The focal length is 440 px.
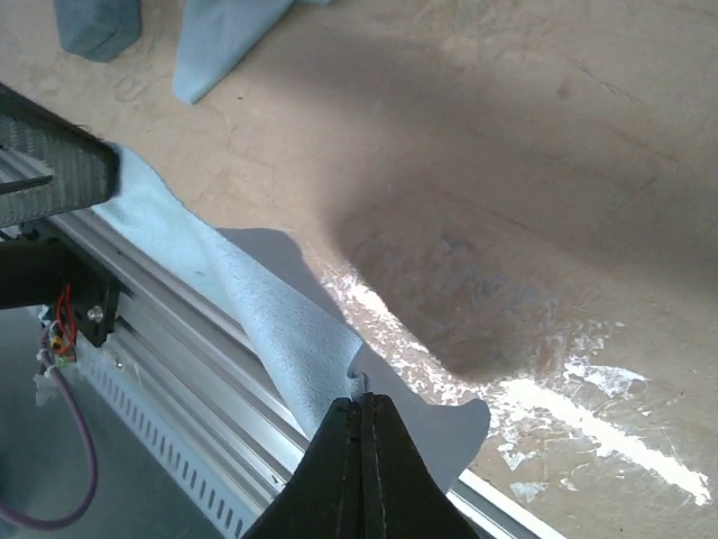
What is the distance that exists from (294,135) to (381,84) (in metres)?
0.063

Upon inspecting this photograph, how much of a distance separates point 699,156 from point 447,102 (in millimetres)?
101

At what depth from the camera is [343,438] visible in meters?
0.073

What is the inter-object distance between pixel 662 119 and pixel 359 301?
155 mm

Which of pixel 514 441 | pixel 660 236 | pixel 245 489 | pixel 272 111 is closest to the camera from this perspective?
pixel 660 236

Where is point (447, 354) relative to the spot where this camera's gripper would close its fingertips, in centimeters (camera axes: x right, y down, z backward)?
(4.2, 0.9, -11.7)

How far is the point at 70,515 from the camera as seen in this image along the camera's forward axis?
41.2cm

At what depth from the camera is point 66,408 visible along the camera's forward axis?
455mm

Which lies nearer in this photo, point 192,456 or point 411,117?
point 411,117

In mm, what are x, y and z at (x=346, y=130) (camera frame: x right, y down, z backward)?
(-7, -73, -236)

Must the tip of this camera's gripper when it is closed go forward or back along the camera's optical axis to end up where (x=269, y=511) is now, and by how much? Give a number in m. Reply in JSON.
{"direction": "back", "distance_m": 0.041}

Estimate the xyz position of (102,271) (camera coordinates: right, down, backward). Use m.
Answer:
(-0.225, 0.003, -0.382)

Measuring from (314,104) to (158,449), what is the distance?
1.005 feet

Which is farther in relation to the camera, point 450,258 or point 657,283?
point 450,258

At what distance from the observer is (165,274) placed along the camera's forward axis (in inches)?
13.63

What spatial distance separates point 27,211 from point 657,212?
20.9cm

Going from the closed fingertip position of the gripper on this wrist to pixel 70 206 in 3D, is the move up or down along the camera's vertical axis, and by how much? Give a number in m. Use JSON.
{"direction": "up", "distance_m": 0.051}

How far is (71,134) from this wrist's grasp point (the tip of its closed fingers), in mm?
114

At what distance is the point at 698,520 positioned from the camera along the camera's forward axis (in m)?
0.160

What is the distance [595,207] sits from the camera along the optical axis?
0.172m

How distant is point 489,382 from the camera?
20.1cm

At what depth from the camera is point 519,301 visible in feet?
0.627

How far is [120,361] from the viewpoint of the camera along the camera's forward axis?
389mm

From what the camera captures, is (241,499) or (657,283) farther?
(241,499)

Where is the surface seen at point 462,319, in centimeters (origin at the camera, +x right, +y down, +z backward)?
(4.9, 2.4, -20.7)

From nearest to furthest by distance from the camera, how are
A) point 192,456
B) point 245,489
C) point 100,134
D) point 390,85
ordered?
point 390,85 → point 245,489 → point 192,456 → point 100,134

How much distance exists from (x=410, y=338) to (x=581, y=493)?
0.098 metres
